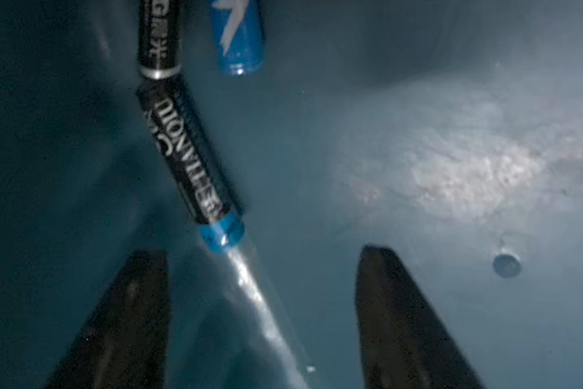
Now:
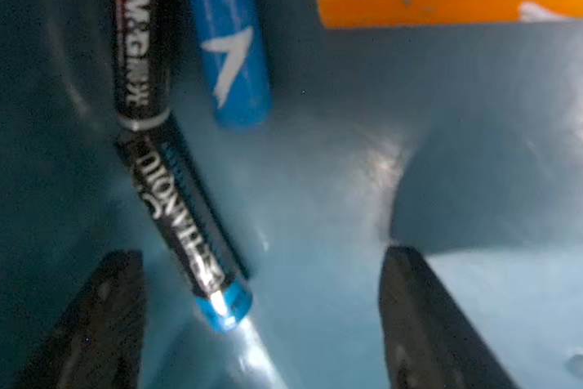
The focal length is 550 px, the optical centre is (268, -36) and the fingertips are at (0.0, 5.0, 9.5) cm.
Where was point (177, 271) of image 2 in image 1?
[183, 204]
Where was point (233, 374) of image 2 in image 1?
[227, 296]
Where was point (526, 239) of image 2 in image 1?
[456, 152]
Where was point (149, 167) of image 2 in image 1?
[164, 111]
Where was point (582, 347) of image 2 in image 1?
[504, 247]
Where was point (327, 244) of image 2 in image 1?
[304, 175]
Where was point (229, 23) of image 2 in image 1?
out of view
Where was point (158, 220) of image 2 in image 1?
[169, 156]
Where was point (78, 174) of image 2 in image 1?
[104, 121]
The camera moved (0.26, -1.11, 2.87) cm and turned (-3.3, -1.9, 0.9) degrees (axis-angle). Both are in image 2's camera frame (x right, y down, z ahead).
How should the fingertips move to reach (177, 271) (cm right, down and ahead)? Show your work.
Same point in image 1: (183, 204)
Lens distortion: small
Corrected for the turn = (183, 204) rotated by (3.3, 1.9, -0.9) degrees = (207, 167)
Parallax in y = 167 - 271 = -104 px
Pixels from centre = 167 - (-36) = 203 px
Depth = (focal length * move down - pixels from centre * move ahead) / parallax = (550 * (-1.11) - 203 * 2.87) / (-104) = (-610.5 - 582.61) / (-104) = -1193.11 / (-104) = 11.5 cm
Right of the camera: about -1.9 cm
Down from the camera: about 6.1 cm
Offset = (right, down, depth) - fingertips = (-1.9, 6.1, 11.5) - (0.0, 5.0, 9.5) = (-1.9, 1.1, 2.0) cm
Is that point where the fingertips would close? maybe
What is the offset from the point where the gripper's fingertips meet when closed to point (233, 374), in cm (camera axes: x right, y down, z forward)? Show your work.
Same point in image 1: (227, 296)
Lens distortion: small
Corrected for the turn = (227, 296) rotated by (3.3, 1.9, -0.9) degrees = (251, 254)
Parallax in y = 254 - 374 = -120 px
Pixels from centre = 254 - (-36) = 290 px
Depth = (focal length * move down - pixels from centre * move ahead) / parallax = (550 * (-1.11) - 290 * 2.87) / (-120) = (-610.5 - 832.3) / (-120) = -1442.8 / (-120) = 12.0 cm
Right of the camera: about -0.8 cm
Down from the camera: about 8.4 cm
Offset = (right, down, depth) - fingertips = (-0.8, 8.4, 12.0) - (0.0, 5.0, 9.5) = (-0.8, 3.4, 2.5) cm
Is that point where the fingertips would close? no
